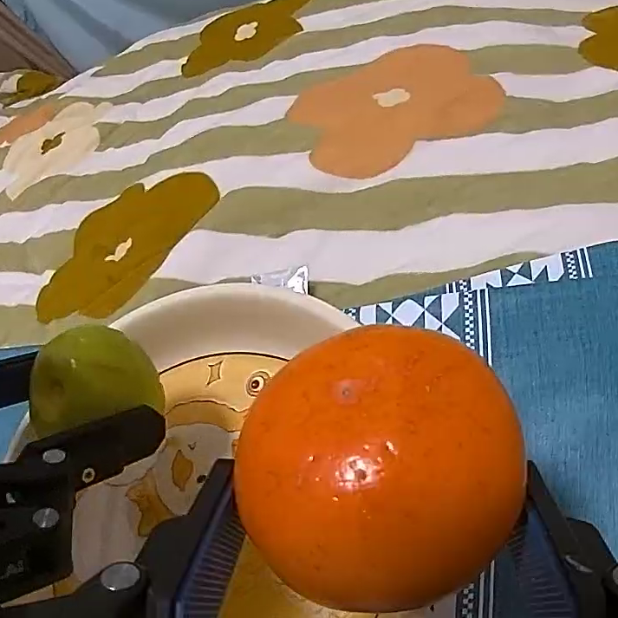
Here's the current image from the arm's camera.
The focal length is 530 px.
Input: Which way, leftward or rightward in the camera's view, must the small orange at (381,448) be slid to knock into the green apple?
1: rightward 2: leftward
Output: 2
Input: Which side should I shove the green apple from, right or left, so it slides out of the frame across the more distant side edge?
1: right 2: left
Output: 2
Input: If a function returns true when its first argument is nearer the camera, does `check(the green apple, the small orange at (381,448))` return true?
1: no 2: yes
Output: 1
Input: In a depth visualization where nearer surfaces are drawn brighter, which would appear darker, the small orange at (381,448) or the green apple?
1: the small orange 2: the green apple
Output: 2
